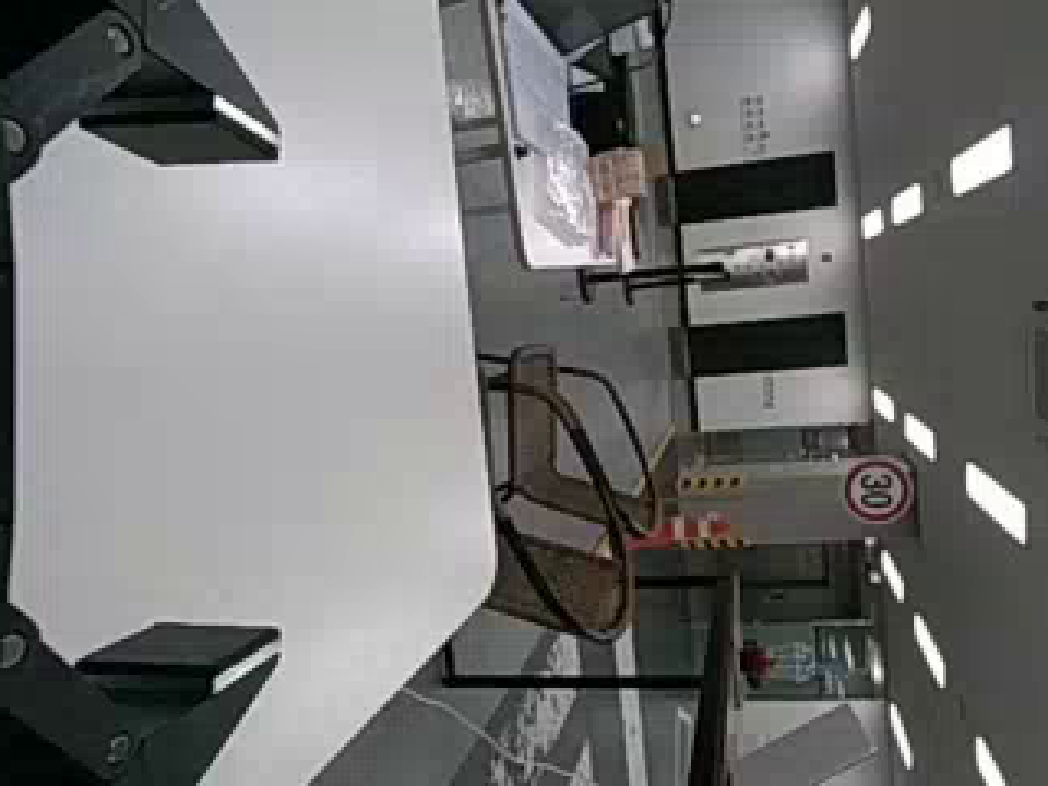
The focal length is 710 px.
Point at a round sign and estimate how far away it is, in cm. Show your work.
Position in the image: (882, 492)
Edge pixels: (846, 492), (912, 492)
Span in pixels = 912 - 846 = 66 px
Physical span: about 42.5 cm
Depth = focal length * physical span / span in pixels = 710 * 42.5 / 66 = 457.2 cm
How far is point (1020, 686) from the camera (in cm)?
483.6
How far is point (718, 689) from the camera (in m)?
1.400
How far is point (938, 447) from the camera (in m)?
6.540
